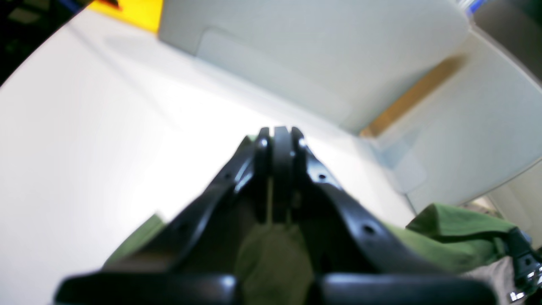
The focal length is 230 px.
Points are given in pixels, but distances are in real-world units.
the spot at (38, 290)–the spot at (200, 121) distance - 357 mm
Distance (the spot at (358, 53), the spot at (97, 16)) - 667 mm
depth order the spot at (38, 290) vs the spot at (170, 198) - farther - the spot at (170, 198)
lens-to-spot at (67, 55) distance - 432 mm
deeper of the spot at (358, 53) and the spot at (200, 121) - the spot at (358, 53)
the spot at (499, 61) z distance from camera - 612 mm
